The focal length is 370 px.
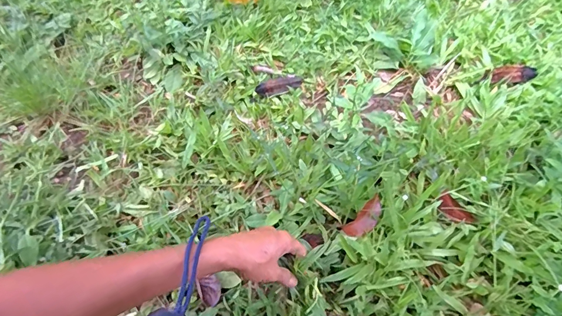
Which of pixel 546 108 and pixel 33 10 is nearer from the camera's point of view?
pixel 546 108

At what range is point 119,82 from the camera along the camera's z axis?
0.74 m

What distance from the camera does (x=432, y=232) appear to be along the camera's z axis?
1.832ft

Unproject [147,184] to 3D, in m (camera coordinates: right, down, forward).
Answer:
(-0.229, 0.046, 0.628)

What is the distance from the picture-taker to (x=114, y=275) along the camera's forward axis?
1.089 ft

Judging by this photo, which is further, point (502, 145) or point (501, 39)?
point (501, 39)

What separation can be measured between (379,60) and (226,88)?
0.31 meters

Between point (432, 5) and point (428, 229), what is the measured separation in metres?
0.49

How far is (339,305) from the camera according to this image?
528mm

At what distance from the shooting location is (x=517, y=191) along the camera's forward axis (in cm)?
58.2

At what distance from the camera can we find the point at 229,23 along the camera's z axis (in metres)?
0.77

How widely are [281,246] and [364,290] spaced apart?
168mm

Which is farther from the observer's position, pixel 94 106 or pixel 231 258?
pixel 94 106

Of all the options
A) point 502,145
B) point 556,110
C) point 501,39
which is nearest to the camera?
point 502,145

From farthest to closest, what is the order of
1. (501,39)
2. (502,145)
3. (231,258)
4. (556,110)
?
(501,39) → (556,110) → (502,145) → (231,258)

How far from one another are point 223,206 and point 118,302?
27.7 cm

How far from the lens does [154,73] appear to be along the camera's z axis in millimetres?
745

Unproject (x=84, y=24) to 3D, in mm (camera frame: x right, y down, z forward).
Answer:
(-429, -291, 799)

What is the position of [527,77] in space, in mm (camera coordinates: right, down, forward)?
(457, -148, 678)

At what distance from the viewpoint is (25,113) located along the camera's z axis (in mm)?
695

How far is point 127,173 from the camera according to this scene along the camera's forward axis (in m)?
0.62

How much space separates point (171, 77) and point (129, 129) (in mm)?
135

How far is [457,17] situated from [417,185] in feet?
1.32
